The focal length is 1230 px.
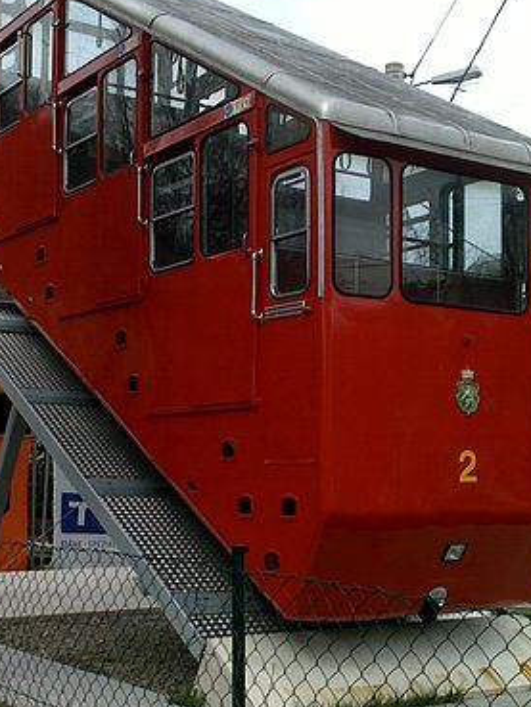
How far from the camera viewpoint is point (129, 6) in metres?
9.87

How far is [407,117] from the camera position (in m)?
8.17

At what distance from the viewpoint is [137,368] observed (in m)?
9.77

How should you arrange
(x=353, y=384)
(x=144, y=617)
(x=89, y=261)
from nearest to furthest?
(x=353, y=384) → (x=89, y=261) → (x=144, y=617)

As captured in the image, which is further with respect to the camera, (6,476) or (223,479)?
(6,476)

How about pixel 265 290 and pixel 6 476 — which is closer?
pixel 265 290

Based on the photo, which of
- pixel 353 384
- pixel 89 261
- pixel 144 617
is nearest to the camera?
pixel 353 384

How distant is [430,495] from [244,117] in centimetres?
288

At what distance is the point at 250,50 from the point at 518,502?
3692 millimetres

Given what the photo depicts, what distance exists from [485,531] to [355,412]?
1.38 m

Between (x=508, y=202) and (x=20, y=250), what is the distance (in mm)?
5061

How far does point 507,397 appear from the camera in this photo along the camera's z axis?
27.7 ft

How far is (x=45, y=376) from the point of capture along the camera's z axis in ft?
35.5

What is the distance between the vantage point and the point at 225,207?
880 centimetres

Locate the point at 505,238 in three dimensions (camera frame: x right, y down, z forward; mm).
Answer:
(1697, -814, 8743)

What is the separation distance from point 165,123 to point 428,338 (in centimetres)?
288

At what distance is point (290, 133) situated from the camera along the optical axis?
26.8 feet

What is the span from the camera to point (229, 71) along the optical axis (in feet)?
28.5

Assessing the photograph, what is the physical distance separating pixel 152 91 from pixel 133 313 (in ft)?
5.74

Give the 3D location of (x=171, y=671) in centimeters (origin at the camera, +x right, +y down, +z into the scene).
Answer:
(-73, 247, 951)

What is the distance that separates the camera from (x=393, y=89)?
387 inches

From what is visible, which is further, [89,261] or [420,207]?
[89,261]

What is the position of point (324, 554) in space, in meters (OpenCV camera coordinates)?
(0.38, 1.28, 7.83)
